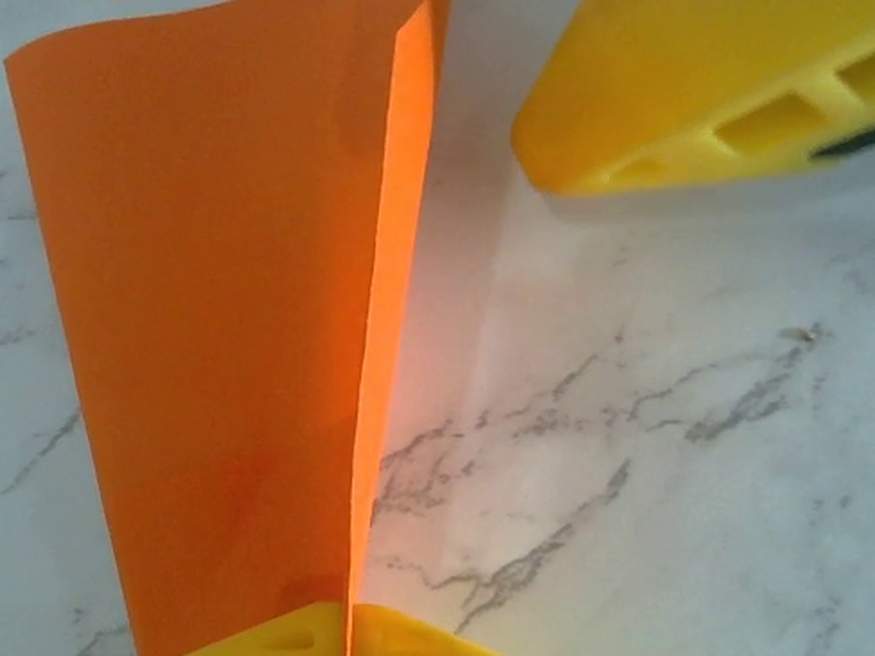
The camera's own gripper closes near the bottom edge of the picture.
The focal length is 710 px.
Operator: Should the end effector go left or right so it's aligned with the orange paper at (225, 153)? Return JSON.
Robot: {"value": "left"}
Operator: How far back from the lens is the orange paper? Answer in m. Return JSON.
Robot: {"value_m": 0.13}
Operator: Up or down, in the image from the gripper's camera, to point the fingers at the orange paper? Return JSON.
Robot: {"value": "up"}
